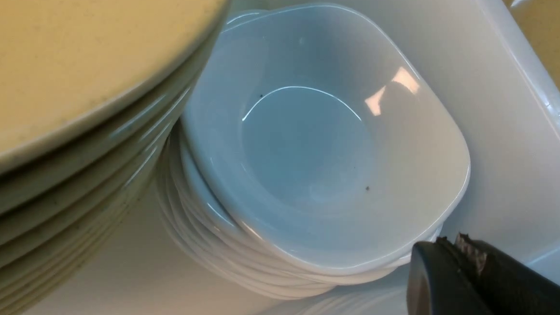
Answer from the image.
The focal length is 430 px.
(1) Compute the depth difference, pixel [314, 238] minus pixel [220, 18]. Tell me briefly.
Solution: Pixel [314, 238] sits 7.7 centimeters further back.
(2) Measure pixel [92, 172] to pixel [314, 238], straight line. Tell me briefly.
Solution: roughly 10.2 centimeters
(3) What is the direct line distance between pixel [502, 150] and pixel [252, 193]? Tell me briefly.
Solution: Around 11.8 centimeters.
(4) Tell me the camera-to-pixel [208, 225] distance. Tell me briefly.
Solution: 16.5 centimeters.
